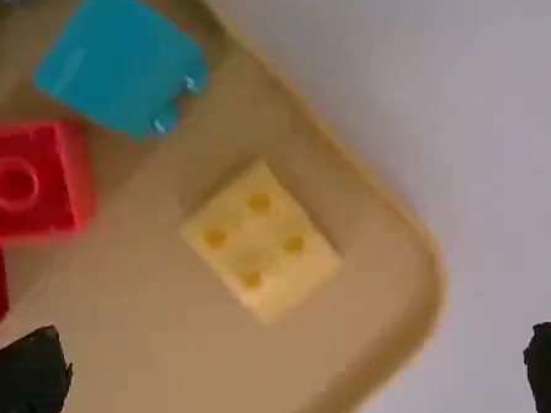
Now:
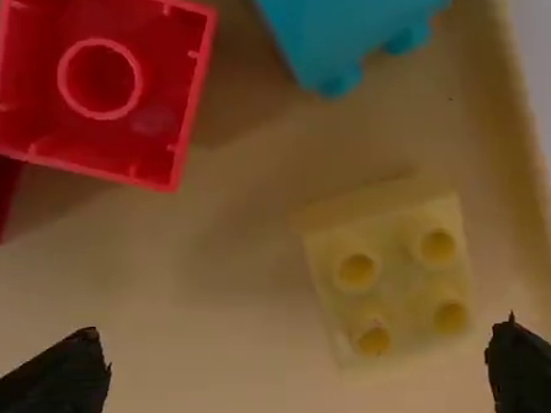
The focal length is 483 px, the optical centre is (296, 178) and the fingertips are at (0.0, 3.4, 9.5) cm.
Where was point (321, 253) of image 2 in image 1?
[194, 237]
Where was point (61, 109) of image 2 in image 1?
out of view
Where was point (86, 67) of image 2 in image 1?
[5, 181]
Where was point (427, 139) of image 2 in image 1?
[247, 136]
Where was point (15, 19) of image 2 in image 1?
out of view
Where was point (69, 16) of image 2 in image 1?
out of view
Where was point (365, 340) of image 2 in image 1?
[248, 283]
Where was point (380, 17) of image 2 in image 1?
[152, 83]
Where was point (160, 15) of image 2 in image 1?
[32, 136]
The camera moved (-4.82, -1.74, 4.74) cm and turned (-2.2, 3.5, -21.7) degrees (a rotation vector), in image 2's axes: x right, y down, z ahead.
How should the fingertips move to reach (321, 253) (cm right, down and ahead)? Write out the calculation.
In image 1: (194, 237)
Lens distortion: small
Without the rotation = (194, 237) rotated by (2.2, -3.5, 21.7) degrees = (152, 172)
Disparity in x = 152 - 321 = -169 px
Pixels from centre = 152 - 296 = -144 px
Depth = (focal length * move right - pixels from centre * move ahead) / disparity = (483 * (-4.82) - (-144) * 4.74) / (-169) = (-2328.06 - (-682.56)) / (-169) = -1645.5 / (-169) = 9.7 cm
Right of the camera = (x - centre x) * depth / focal length = (321 - 296) * 9.7 / 483 = 0.5 cm
Down from the camera = (y - centre y) * depth / focal length = (253 - 178) * 9.7 / 483 = 1.5 cm
From the fingertips = (right, down, depth) - fingertips = (0.5, 1.5, 9.7) - (0.0, 3.4, 9.5) = (0.5, -1.9, 0.2) cm
Is that point where the fingertips would close? maybe
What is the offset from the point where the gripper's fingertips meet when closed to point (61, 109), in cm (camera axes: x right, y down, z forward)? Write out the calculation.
In image 1: out of view, so can't triangulate
Estimated depth: about 8.7 cm
Right of the camera = (x - centre x) * depth / focal length = (61 - 296) * 8.7 / 483 = -4.2 cm
Down from the camera = (y - centre y) * depth / focal length = (109 - 178) * 8.7 / 483 = -1.2 cm
From the fingertips = (right, down, depth) - fingertips = (-4.2, -1.2, 8.7) - (0.0, 3.4, 9.5) = (-4.2, -4.6, -0.8) cm
Is that point where the fingertips would close? no
